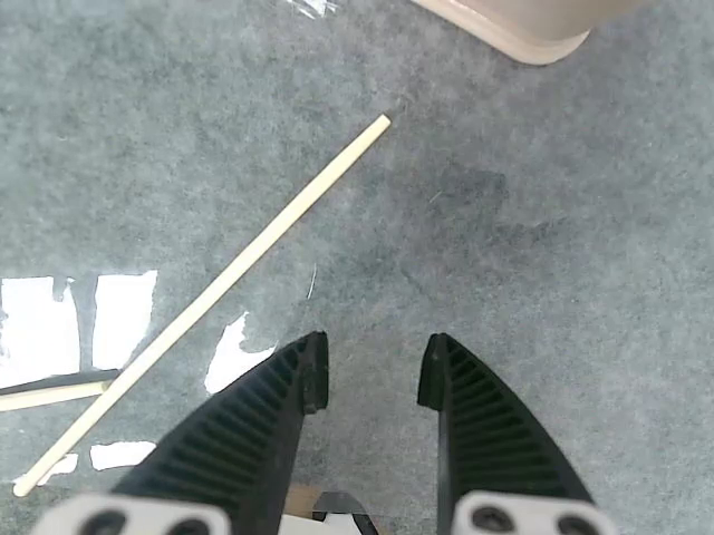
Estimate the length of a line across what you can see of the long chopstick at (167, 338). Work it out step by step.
True size ≈ 20.1 cm
Endpoints: (14, 493), (386, 117)
Apparent size = sqrt((386 - 14)^2 + (493 - 117)^2) = 529 px
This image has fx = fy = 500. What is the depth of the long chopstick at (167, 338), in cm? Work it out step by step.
Distance = focal length * true size / apparent size = 500 * 20.1 / 529 = 19.0 cm
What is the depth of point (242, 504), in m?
0.08
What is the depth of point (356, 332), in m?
0.19
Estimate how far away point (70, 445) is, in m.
0.19
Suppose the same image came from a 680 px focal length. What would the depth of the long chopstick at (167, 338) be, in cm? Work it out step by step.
Distance = focal length * true size / apparent size = 680 * 20.1 / 529 = 25.8 cm
